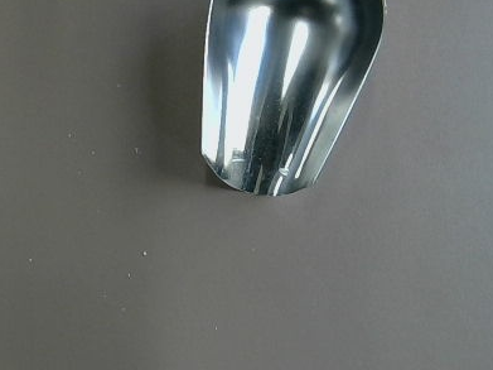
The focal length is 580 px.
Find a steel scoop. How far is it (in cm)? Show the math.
Pixel: (296, 10)
Opposite edges: (208, 27), (376, 50)
Size in pixels = sqrt((376 - 208)**2 + (50 - 27)**2) = 170 px
True size ~ 9.3 cm
Distance = focal length * true size / size in pixels = 580 * 9.3 / 170 = 31.7 cm
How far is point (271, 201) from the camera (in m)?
0.349
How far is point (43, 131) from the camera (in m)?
0.361
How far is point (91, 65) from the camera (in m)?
0.364
